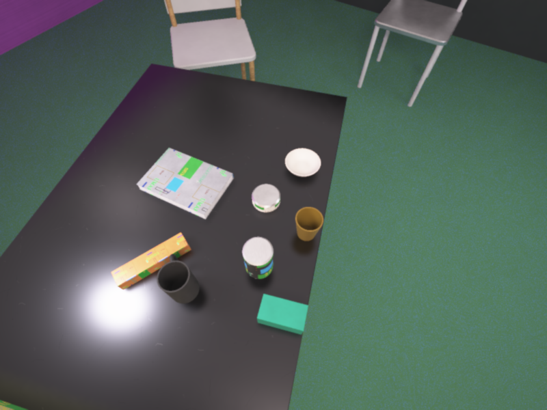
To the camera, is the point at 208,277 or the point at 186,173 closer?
the point at 208,277

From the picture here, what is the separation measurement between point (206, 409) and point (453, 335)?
3.771 ft

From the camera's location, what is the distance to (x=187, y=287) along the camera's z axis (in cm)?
67.7

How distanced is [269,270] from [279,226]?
0.150 metres

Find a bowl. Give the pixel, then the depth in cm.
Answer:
[303, 162], 98.0 cm

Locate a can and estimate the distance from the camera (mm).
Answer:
[258,257], 694 mm

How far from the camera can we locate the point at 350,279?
141.3 centimetres

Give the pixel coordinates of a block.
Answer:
[282, 313]

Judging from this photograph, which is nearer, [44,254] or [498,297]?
[44,254]

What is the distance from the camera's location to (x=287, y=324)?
0.666 m

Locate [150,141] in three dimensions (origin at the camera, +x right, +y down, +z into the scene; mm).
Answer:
(-429, -221, 1027)

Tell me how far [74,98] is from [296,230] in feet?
6.826

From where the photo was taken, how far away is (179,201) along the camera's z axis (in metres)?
0.869

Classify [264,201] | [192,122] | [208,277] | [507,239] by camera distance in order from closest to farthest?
[208,277], [264,201], [192,122], [507,239]

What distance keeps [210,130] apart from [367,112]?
1.350 meters

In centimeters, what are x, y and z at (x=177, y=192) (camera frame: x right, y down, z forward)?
(-29.0, -3.8, 88.6)

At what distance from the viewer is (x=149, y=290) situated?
76.0 centimetres

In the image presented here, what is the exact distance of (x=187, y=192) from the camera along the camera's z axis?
887 millimetres

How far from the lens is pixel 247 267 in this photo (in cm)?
72.9

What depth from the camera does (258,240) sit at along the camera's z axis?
71.5cm
